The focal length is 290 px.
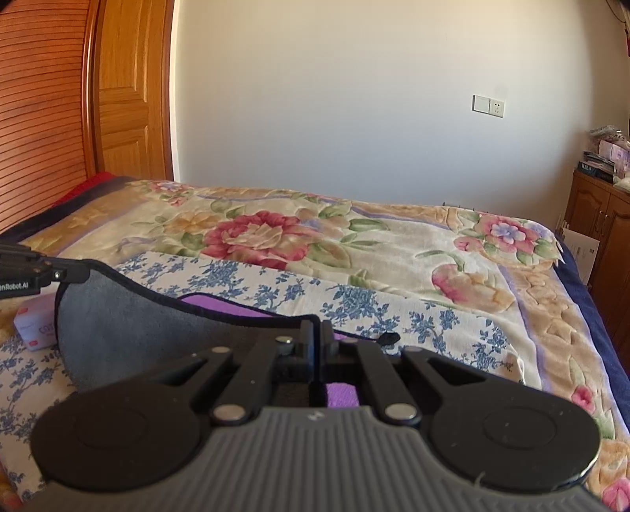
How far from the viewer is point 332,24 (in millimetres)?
1108

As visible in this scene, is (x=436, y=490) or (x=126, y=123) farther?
(x=126, y=123)

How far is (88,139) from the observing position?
68.9cm

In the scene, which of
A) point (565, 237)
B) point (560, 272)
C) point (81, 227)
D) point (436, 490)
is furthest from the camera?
point (565, 237)

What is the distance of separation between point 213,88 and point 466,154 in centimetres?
144.1

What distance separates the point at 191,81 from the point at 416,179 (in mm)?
1460

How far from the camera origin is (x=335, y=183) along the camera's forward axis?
4.931 ft

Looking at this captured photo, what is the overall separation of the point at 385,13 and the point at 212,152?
4.180 feet

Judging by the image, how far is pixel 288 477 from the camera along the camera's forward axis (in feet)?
0.127

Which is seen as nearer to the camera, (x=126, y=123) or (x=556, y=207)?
(x=556, y=207)

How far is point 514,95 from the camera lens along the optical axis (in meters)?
0.996

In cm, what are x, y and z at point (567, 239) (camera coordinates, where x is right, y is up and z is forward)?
(113.6, 8.7, 95.4)

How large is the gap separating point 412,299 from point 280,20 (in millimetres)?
1559

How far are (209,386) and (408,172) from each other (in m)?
1.454

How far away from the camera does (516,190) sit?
1.197m

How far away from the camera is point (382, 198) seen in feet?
4.794

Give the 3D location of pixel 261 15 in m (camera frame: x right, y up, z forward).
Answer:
(-0.301, 1.320, 1.161)

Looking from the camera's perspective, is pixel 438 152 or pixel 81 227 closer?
pixel 81 227

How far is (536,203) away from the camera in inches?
46.39

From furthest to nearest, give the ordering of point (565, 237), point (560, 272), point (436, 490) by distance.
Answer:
point (565, 237), point (560, 272), point (436, 490)

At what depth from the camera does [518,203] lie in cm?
121.8

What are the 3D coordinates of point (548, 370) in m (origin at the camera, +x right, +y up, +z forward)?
(0.307, -0.148, 0.272)

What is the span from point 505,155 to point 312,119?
3.275 feet
